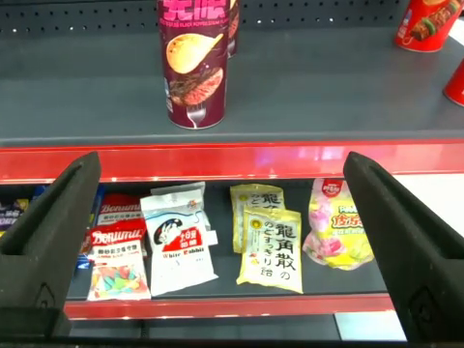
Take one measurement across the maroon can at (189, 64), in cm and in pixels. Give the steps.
True span ≈ 6.0 cm
Endpoints: (163, 64), (226, 64)
Apparent span = 226 − 163 = 63 px
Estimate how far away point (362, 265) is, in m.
0.684
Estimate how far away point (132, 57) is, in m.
0.481
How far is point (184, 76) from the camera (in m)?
0.299
